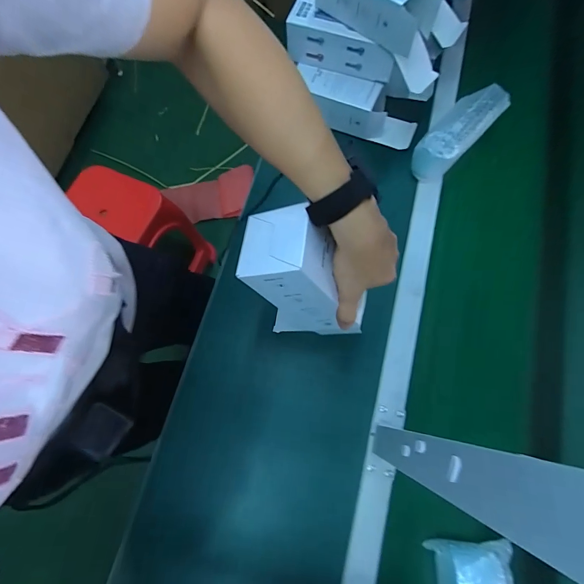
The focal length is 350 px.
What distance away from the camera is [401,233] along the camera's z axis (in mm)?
665

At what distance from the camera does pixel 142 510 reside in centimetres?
52.4

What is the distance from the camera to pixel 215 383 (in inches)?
24.46

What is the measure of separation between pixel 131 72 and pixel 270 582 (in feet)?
6.022

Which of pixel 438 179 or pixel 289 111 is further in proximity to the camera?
pixel 438 179

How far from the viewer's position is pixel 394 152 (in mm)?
673

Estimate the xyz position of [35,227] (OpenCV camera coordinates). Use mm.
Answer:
(-135, -34, 186)

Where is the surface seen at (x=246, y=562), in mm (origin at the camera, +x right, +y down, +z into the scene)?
(-65, 390, 509)

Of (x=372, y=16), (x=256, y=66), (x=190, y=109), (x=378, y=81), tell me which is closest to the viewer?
(x=256, y=66)

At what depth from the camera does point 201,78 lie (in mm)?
289

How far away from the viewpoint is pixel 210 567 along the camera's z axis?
0.500 metres

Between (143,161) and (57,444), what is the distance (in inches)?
62.52

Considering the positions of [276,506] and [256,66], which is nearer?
[256,66]

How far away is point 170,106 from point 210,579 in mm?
1712

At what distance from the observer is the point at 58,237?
200 mm

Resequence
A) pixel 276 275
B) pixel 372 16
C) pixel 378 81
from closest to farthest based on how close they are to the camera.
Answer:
1. pixel 276 275
2. pixel 372 16
3. pixel 378 81

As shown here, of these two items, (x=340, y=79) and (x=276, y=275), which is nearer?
(x=276, y=275)

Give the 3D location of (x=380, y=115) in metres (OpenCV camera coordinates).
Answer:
(0.157, -0.315, 0.629)

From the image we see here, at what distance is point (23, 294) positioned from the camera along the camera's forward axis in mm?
182

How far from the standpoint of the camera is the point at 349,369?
0.624 metres

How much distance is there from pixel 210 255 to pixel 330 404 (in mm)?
939

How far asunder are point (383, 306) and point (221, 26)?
469mm

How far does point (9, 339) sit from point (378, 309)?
0.525m
